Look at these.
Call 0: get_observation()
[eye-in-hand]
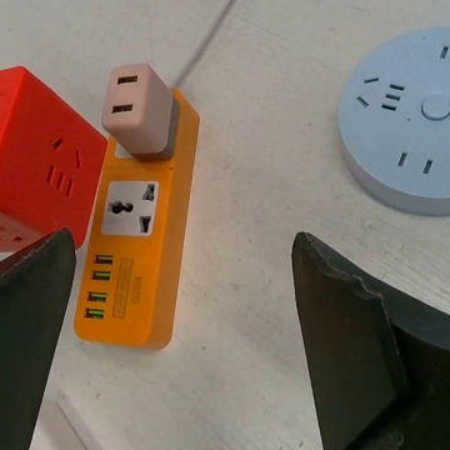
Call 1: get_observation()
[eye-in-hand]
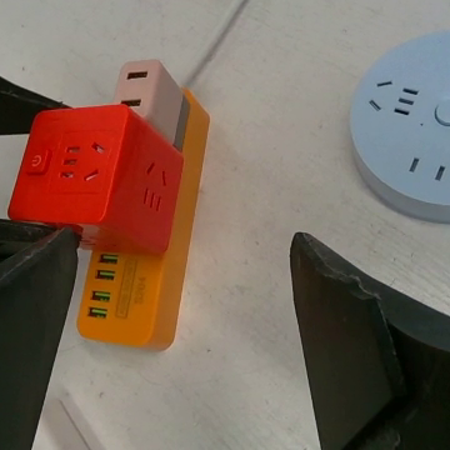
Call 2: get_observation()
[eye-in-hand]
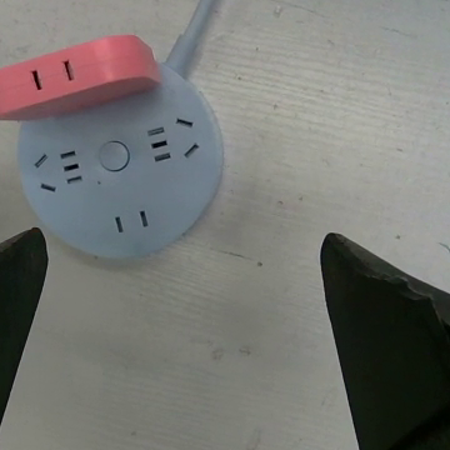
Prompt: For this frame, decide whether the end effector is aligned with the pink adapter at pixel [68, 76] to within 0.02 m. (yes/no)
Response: no

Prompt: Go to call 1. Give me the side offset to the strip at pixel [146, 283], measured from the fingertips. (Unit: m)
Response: left 0.025 m

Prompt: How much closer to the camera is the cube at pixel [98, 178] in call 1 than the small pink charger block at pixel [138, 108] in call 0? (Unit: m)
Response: 0.040 m

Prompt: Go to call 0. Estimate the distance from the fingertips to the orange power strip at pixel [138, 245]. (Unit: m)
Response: approximately 0.137 m

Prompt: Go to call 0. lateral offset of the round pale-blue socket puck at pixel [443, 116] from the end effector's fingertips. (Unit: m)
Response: right 0.129 m

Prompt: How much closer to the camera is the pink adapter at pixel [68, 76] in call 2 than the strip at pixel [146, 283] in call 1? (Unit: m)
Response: 0.093 m

